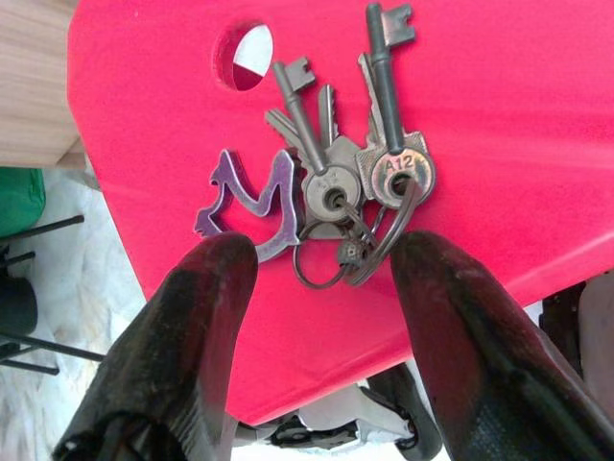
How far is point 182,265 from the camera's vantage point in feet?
0.254

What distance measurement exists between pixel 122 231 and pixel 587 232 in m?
0.220

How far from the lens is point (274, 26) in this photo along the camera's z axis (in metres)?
0.150

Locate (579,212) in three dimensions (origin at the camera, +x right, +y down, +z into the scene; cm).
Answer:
(7.0, -0.3, 9.7)

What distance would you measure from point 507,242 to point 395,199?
0.033 m

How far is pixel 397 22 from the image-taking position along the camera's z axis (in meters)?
0.116

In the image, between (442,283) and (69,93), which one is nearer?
(442,283)

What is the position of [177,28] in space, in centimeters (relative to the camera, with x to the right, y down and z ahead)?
(-6.1, -9.6, 18.7)

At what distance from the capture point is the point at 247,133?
6.38 inches

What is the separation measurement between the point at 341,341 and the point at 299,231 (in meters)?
0.042

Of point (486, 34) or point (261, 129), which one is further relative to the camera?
point (261, 129)

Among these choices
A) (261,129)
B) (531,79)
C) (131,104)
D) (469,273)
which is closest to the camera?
(469,273)

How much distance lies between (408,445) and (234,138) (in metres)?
0.569

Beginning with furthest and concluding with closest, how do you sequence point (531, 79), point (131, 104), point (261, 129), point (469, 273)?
point (131, 104), point (261, 129), point (531, 79), point (469, 273)

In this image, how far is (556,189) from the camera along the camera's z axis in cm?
9.9

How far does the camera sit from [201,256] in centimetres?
8.1

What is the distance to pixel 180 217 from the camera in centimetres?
19.2

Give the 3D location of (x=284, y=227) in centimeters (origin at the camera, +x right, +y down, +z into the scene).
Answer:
(-0.7, 0.1, 14.2)

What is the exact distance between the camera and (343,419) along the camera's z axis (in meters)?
0.427

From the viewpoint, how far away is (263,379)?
165mm

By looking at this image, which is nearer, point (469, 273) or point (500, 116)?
point (469, 273)

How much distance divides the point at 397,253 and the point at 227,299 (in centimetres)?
4.9

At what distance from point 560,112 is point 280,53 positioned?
0.098 meters
